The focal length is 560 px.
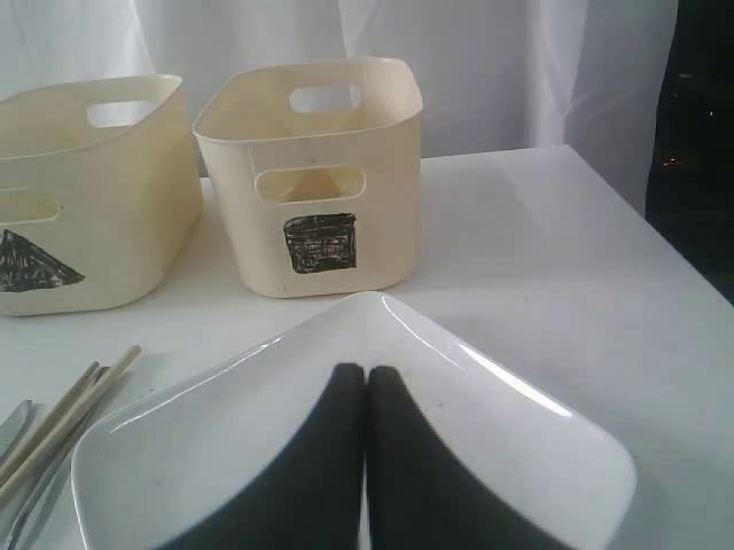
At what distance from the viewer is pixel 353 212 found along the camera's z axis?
1.420 ft

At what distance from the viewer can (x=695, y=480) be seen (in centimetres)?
30.1

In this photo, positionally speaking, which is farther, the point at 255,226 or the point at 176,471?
the point at 255,226

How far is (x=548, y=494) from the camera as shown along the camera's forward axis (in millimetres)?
299

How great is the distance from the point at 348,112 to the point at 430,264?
23.1 cm

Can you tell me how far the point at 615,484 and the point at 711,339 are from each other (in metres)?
0.16

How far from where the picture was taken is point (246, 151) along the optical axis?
0.39m

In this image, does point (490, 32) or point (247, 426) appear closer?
point (247, 426)

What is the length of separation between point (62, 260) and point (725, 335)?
1.600 ft

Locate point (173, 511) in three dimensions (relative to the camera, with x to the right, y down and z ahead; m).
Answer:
(-0.103, 0.139, 0.306)

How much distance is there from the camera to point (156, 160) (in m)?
0.49

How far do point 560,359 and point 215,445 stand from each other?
23.5 centimetres

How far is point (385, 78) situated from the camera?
0.61 m

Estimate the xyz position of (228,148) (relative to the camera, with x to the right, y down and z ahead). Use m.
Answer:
(-0.095, -0.073, 0.394)

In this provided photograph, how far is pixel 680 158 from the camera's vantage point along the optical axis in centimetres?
89.0

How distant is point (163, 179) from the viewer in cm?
50.4

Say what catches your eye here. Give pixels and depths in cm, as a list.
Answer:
- white square plate (482,448): 32.8 cm

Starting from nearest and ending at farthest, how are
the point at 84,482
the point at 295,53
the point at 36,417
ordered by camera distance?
the point at 84,482 < the point at 36,417 < the point at 295,53
